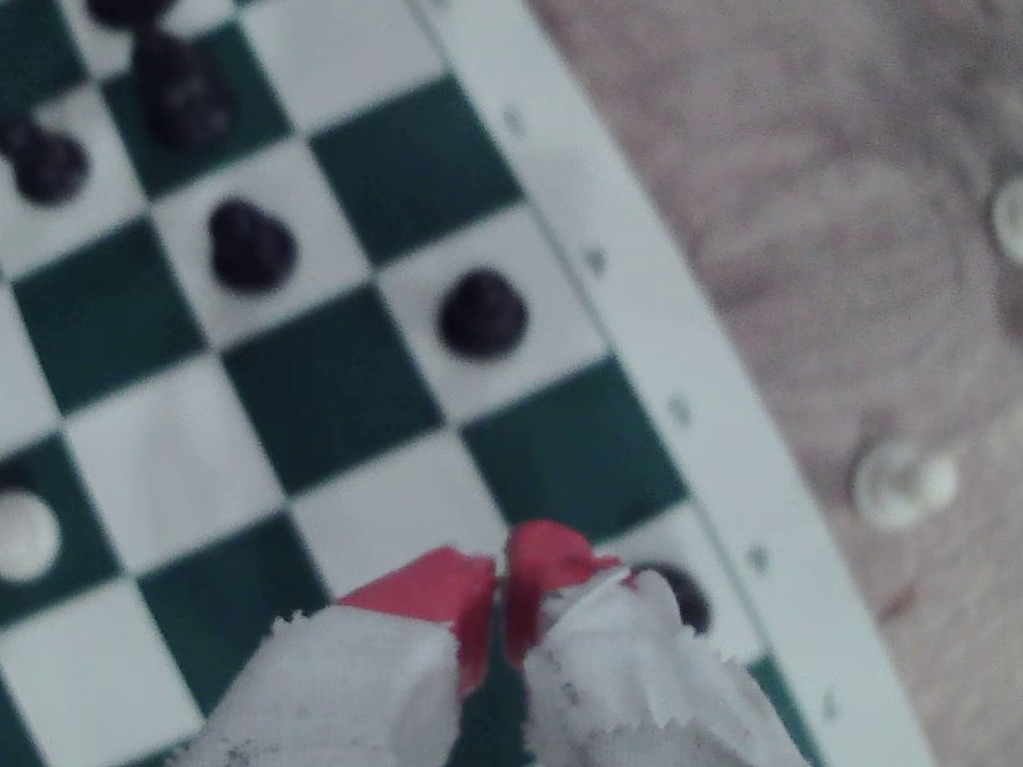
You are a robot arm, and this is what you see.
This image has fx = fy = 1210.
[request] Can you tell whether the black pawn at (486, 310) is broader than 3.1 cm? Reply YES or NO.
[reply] NO.
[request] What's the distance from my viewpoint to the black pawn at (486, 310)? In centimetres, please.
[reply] 22.9
